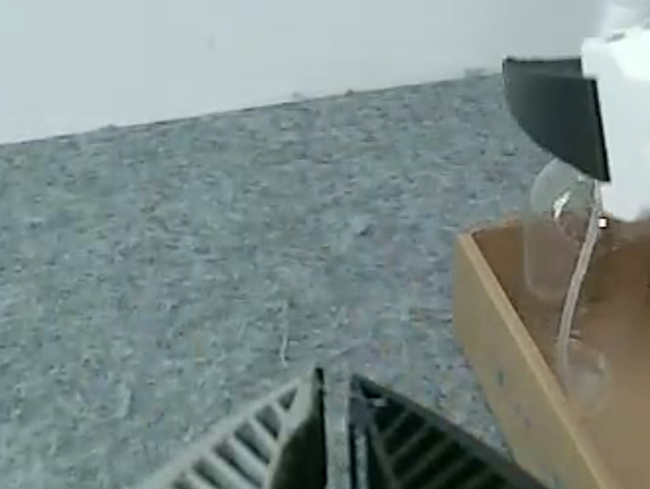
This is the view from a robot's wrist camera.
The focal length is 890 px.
Could you figure out which of the point at [290, 162] and the point at [140, 334] is farther away? Tell me briefly. That would be the point at [290, 162].
I want to know how far the point at [34, 328] is from the camera. (Unit: centimetres) Tell me briefly. Maybe 49.3 centimetres.
What's the camera depth reading for the point at [229, 12] (centimetres)? Tell me briefly. I'd say 58.5 centimetres.
Quick one: the point at [24, 464] or the point at [85, 24], which is farther out from the camera? Tell me briefly. The point at [85, 24], I'd say.
What's the distance from my viewpoint to the point at [517, 488] (centimetres)? Tell me briefly. The camera is 10.1 centimetres from the point at [517, 488].
